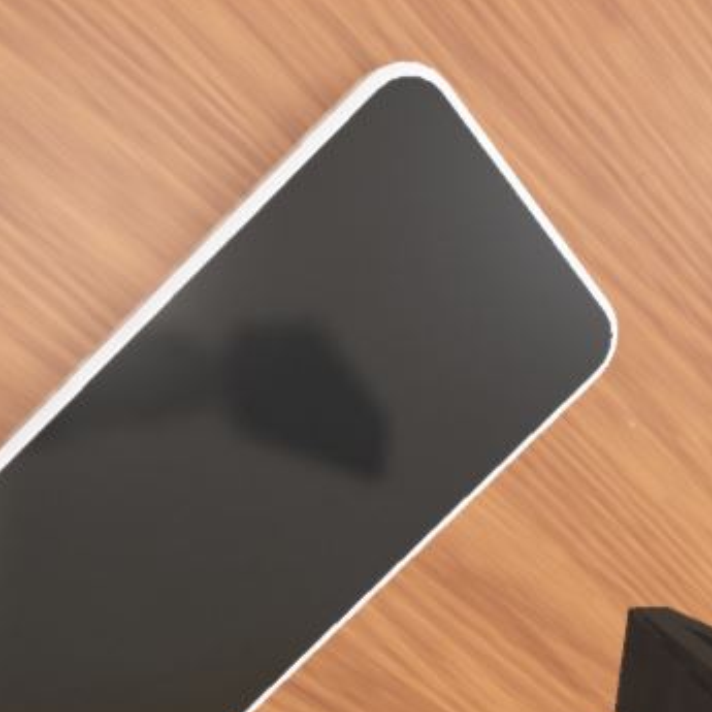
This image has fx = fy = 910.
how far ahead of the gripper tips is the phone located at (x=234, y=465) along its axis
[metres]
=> Something like 0.042 m.
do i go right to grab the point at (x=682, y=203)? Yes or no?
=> yes
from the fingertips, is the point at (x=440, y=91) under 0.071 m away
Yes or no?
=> no
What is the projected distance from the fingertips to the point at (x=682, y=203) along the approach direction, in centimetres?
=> 6.8 cm from the fingertips.
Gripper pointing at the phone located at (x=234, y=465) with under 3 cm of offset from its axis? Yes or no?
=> yes
